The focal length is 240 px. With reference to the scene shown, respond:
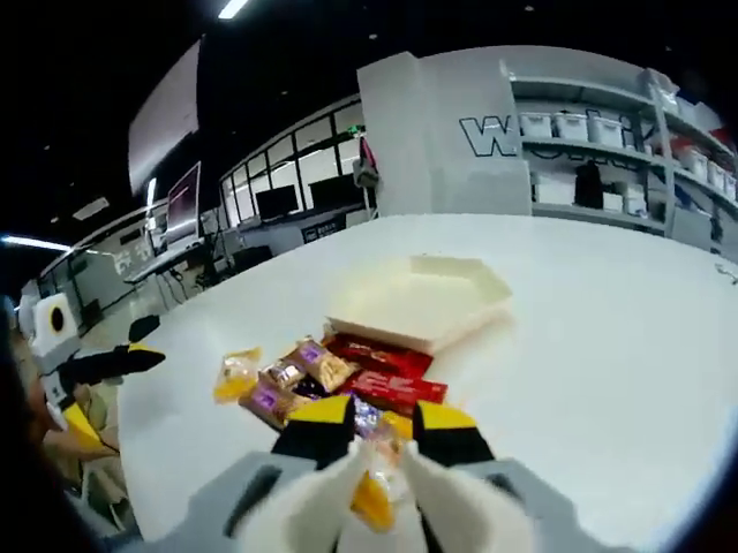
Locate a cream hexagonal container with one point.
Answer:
(421, 302)

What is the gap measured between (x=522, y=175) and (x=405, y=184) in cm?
182.7

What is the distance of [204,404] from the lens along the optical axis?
0.175 m

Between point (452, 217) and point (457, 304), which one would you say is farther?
point (452, 217)

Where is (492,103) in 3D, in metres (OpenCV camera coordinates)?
(1.139, -1.941, 1.720)

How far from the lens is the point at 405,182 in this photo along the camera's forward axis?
245.7cm

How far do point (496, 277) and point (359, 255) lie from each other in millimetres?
366

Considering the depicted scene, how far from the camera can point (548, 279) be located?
310mm

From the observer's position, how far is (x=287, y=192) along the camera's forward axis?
2697 millimetres

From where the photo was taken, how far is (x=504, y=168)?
84.5 cm

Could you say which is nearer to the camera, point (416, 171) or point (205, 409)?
point (205, 409)

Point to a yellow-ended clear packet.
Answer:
(371,497)

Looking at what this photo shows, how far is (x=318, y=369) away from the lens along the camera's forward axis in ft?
0.646

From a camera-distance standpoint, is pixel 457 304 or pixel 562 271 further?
pixel 562 271

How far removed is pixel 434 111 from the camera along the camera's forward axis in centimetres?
200.8

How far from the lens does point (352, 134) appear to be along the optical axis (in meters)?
3.127

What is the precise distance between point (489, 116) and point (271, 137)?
3.839 m

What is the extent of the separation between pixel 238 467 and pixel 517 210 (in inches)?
42.90

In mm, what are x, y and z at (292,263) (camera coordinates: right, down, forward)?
(-236, -76, 607)
